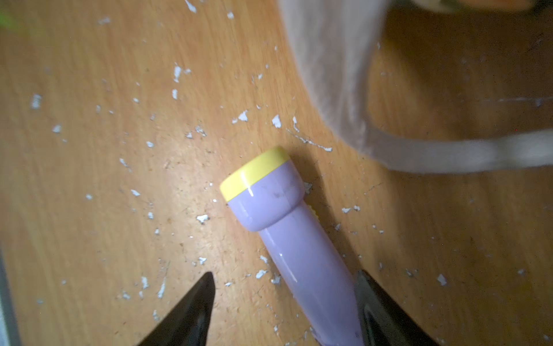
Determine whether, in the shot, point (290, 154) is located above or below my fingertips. above
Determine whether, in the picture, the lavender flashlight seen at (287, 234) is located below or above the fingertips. above
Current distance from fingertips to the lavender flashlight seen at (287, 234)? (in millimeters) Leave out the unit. 23
